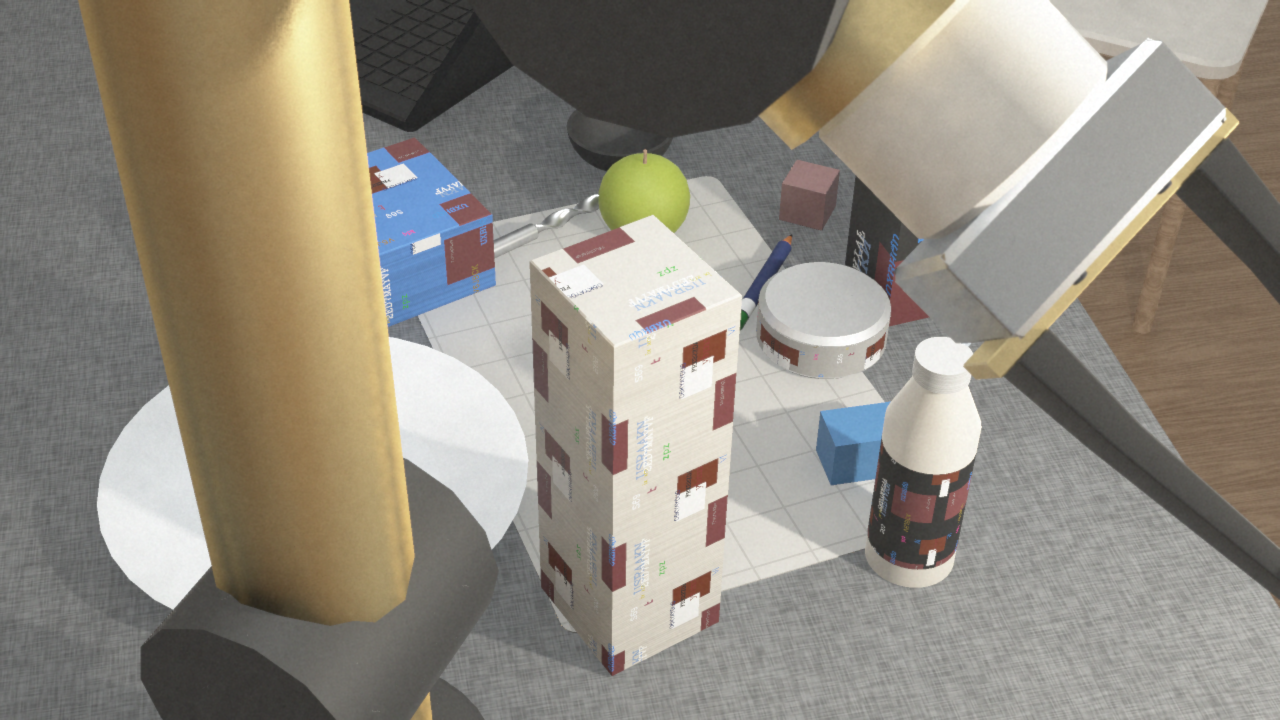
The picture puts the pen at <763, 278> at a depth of 44.4 inches.
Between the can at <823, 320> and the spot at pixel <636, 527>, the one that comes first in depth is the spot at pixel <636, 527>.
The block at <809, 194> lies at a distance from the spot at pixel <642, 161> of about 4.8 inches.
